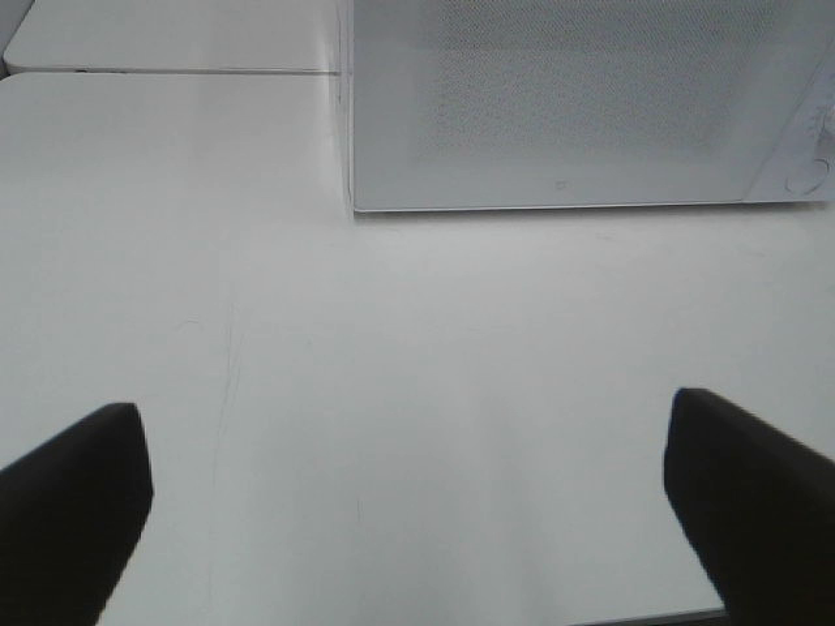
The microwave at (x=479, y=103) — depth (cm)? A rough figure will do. 47 cm.
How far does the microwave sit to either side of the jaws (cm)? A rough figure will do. Right by 5 cm.
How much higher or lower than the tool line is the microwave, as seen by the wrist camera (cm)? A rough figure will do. Up by 3 cm.
